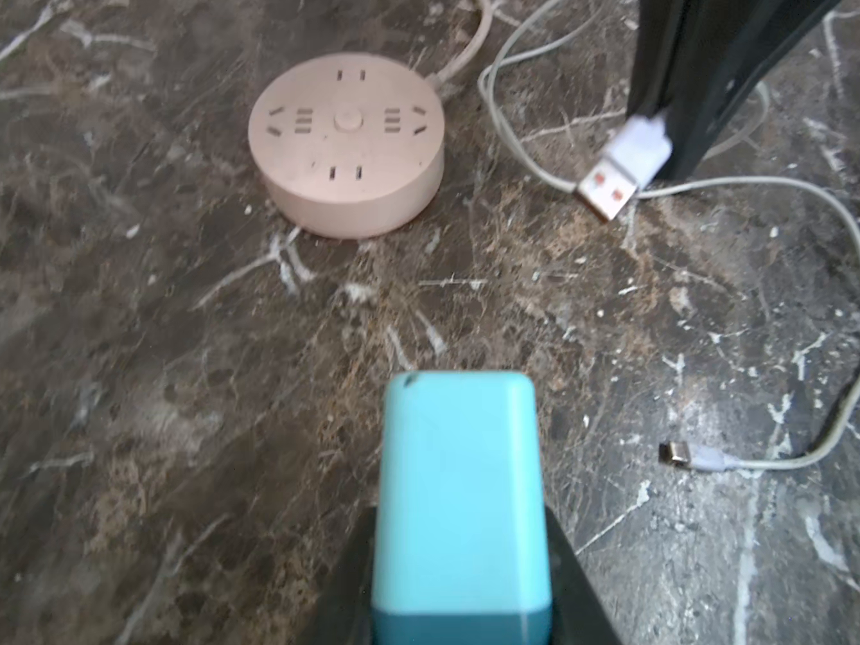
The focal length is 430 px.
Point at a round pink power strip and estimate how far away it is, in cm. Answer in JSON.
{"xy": [347, 122], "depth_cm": 22.3}
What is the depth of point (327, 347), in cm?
20.0
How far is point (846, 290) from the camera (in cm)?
23.1
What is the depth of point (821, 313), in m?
0.224
